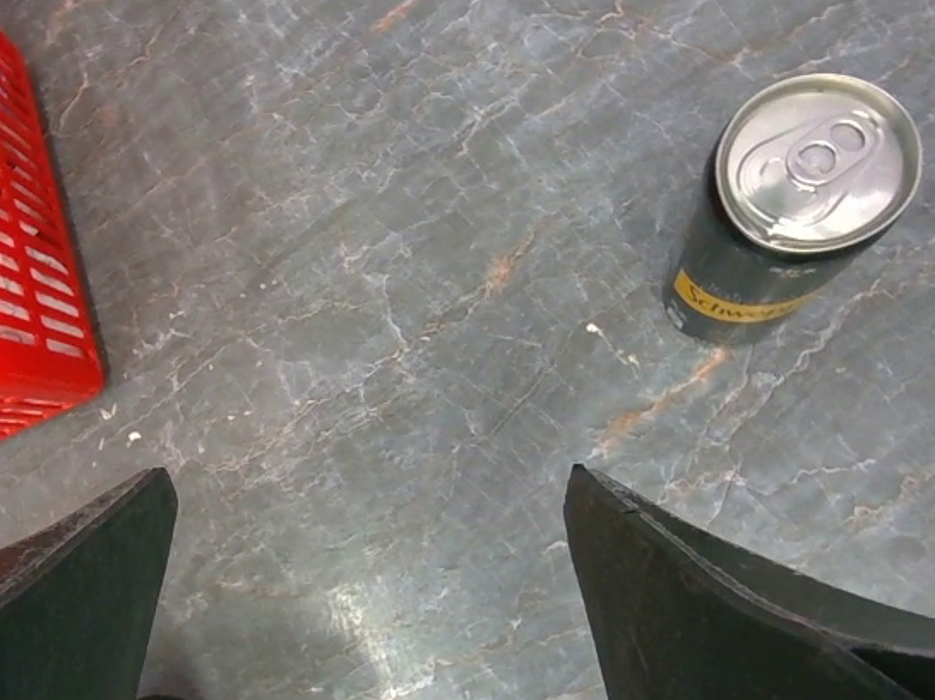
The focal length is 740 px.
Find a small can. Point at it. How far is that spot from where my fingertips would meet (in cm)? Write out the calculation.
Where the fingertips would meet: at (366, 487), depth ~ 14.9 cm
Small can: at (810, 180), depth ~ 21.1 cm
Forward = object depth - fingertip depth = 21.1 - 14.9 = 6.2 cm
Right of the fingertips ~ 12.7 cm
Down from the fingertips ~ -8.1 cm
Straight-line distance = sqrt(forward**2 + right**2 + down**2) = sqrt(6.2**2 + 12.7**2 + (-8.1)**2) = 16.3 cm
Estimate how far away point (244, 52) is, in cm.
45.4
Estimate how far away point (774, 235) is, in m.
0.21
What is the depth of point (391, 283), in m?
0.40
